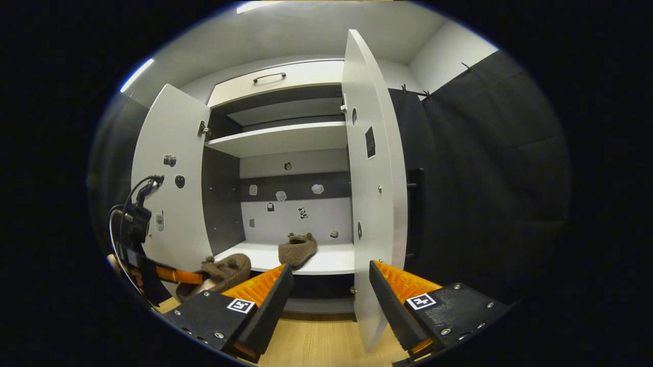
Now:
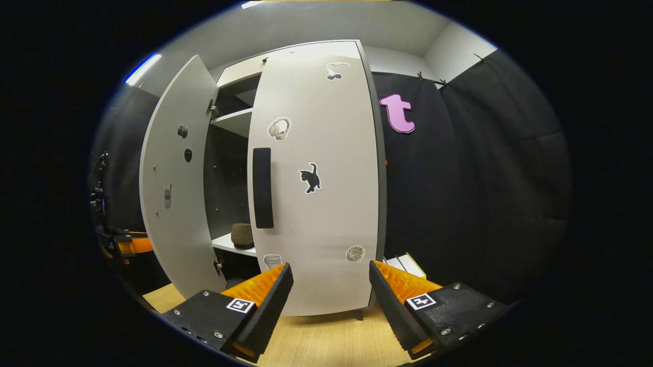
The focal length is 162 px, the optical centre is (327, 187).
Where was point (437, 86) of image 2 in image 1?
[420, 98]
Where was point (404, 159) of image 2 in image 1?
hidden
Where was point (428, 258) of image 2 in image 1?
[415, 263]
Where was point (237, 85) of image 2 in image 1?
[229, 106]
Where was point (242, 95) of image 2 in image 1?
[233, 115]
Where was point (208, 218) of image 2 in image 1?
[209, 237]
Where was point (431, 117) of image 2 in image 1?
[413, 131]
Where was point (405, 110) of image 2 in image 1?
hidden
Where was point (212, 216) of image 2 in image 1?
[211, 235]
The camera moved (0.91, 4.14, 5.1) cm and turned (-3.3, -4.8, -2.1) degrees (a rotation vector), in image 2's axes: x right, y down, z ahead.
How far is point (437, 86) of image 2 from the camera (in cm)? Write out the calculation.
Same point in image 1: (420, 98)
Lens distortion: too large to triangulate
Depth by eye ≈ 72.3 cm
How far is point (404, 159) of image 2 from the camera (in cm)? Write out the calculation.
Same point in image 1: hidden, so can't triangulate
Depth by eye ≈ 69.3 cm
